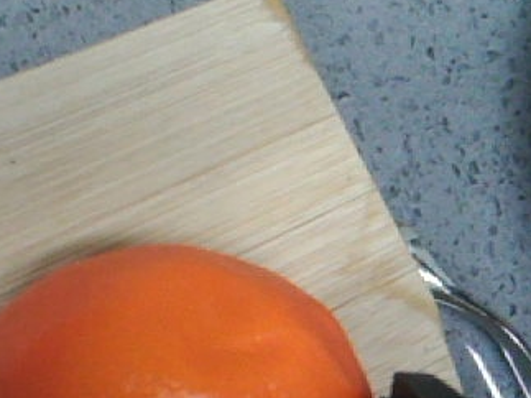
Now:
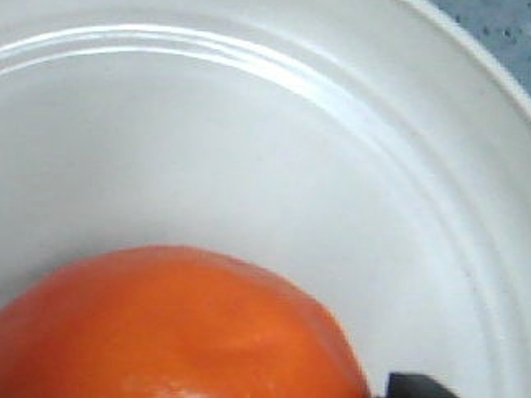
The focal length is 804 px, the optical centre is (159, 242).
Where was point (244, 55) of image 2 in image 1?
out of view
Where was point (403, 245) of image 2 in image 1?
out of view
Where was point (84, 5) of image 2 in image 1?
out of view
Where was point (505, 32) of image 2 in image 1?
out of view
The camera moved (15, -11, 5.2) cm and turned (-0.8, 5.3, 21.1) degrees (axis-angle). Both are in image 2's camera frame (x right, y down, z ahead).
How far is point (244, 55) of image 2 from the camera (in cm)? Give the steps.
Match in image 1: out of view, so can't triangulate
Estimated depth ≈ 18.7 cm
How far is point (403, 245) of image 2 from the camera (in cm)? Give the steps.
Match in image 1: out of view, so can't triangulate
Estimated depth ≈ 19.0 cm
